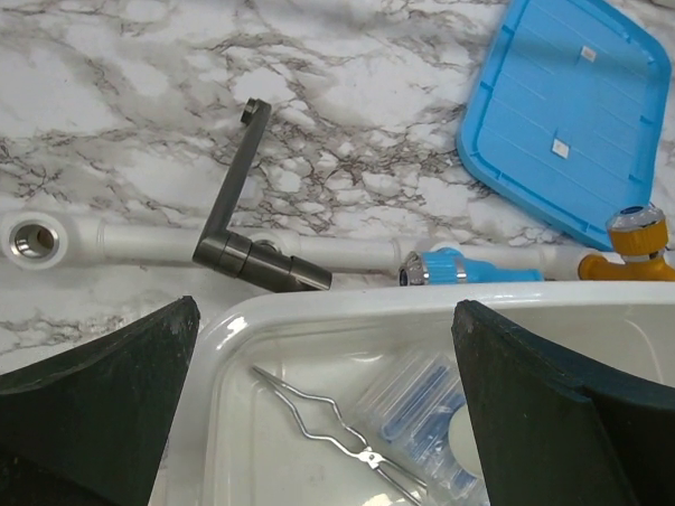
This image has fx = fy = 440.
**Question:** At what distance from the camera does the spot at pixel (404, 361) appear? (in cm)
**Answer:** Approx. 36.2 centimetres.

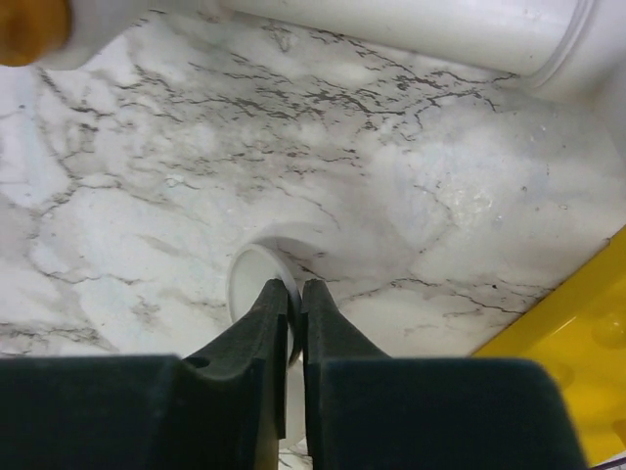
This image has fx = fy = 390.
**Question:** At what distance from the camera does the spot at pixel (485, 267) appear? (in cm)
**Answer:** Approx. 15.0 centimetres.

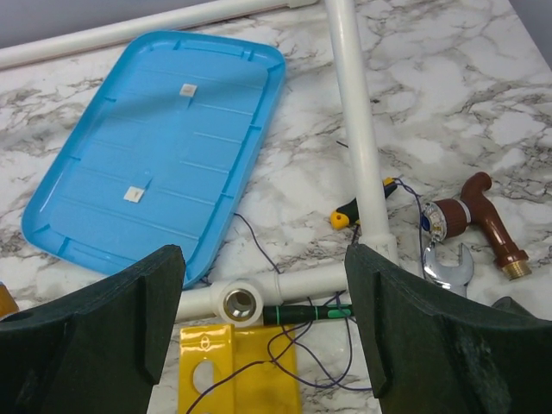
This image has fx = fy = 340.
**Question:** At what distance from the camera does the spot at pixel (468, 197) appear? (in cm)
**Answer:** Approx. 32.6 centimetres.

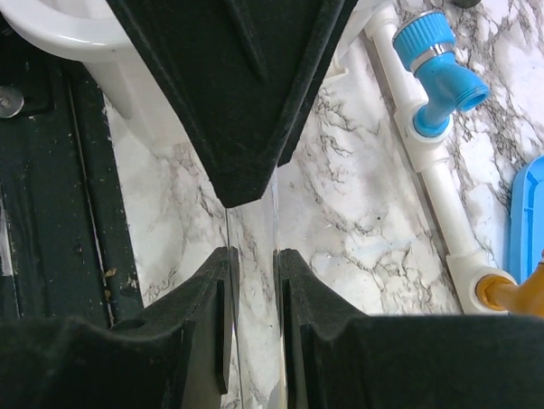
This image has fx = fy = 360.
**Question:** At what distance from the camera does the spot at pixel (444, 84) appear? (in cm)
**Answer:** Approx. 23.3 centimetres.

